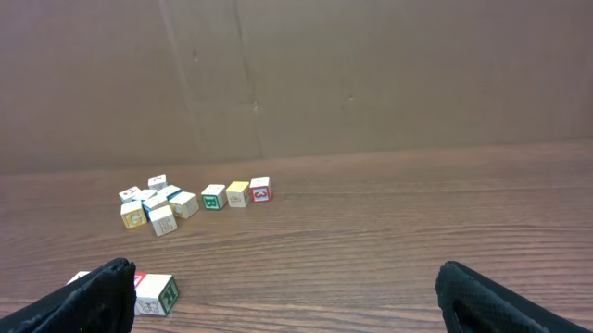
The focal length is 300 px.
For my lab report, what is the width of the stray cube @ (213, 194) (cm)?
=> About 3.8 centimetres
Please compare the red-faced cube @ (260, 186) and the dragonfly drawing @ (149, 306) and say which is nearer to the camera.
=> The dragonfly drawing
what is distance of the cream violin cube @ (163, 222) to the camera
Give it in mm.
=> About 436 millimetres
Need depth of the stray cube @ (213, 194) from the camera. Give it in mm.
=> About 477 millimetres
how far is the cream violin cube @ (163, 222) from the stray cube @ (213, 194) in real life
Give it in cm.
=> About 8.3 centimetres
